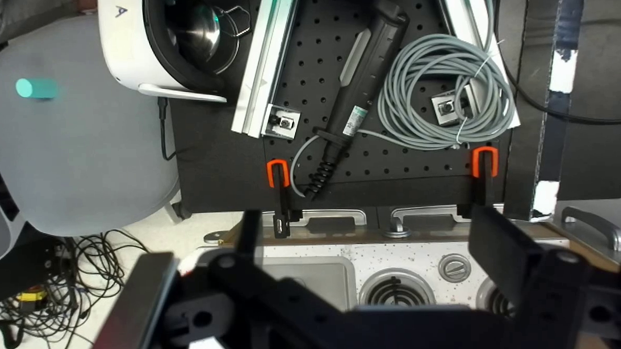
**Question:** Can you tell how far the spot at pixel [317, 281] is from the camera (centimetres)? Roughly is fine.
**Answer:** 73 cm

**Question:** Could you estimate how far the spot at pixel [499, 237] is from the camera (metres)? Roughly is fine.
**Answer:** 0.14 m

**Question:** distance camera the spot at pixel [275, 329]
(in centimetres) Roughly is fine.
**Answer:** 9 cm

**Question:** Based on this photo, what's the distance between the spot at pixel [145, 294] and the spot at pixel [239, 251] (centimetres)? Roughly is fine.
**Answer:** 3 cm

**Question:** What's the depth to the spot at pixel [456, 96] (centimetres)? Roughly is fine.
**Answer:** 47 cm

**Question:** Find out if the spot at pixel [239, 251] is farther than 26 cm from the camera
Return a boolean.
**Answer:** false

